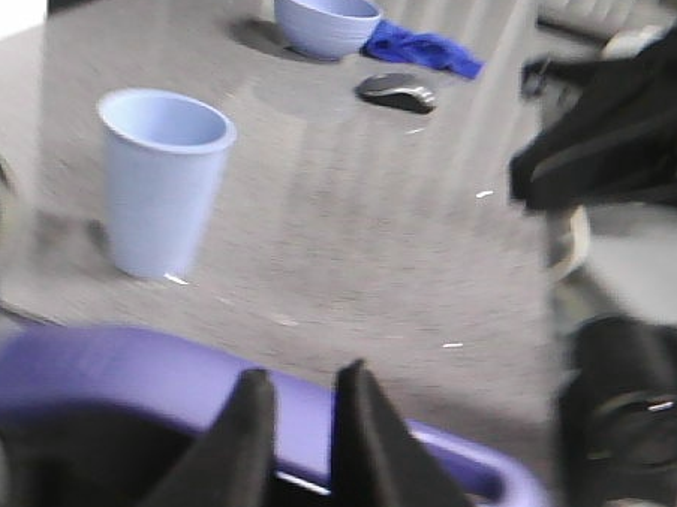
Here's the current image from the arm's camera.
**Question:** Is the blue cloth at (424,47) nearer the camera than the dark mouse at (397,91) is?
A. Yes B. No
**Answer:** B. No

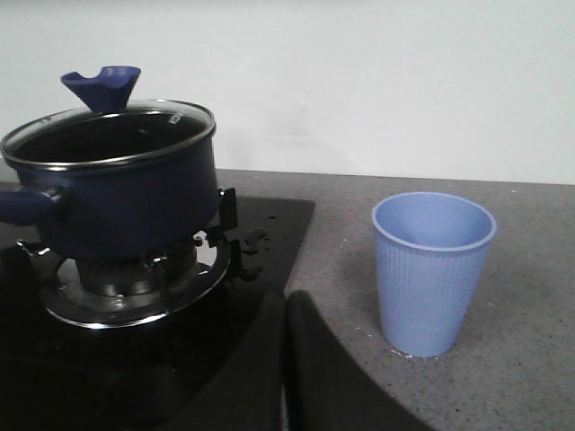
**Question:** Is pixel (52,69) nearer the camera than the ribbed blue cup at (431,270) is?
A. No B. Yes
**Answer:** A. No

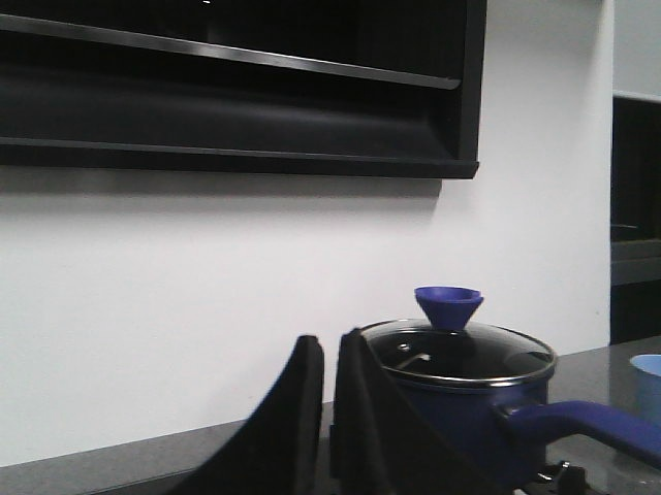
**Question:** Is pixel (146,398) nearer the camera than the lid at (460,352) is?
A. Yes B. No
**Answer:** B. No

